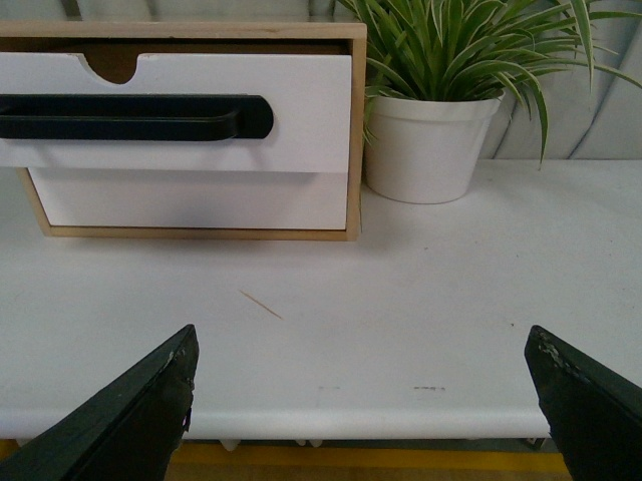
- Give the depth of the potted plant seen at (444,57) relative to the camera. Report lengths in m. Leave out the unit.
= 0.429
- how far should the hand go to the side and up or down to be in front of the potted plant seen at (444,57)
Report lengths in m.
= 0.124 right and 0.031 up
